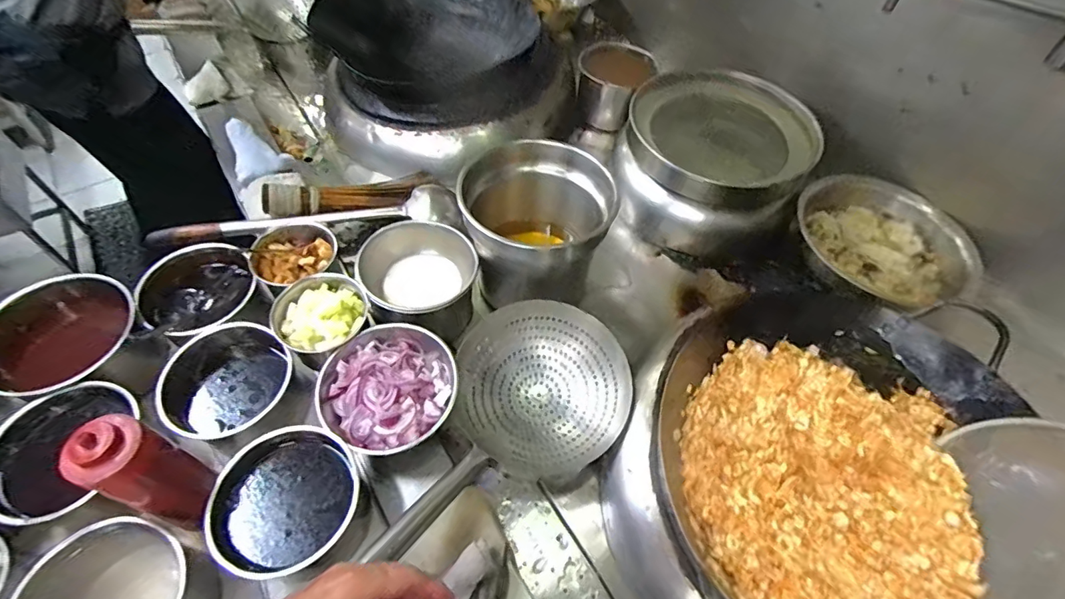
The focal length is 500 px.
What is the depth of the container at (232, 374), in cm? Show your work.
Edges: (156, 384), (289, 384)
True span ≈ 17.9 cm
Span in pixels = 289 - 156 = 133 px
Distance = focal length · true span / span in pixels = 500 · 17.9 / 133 = 67.3 cm
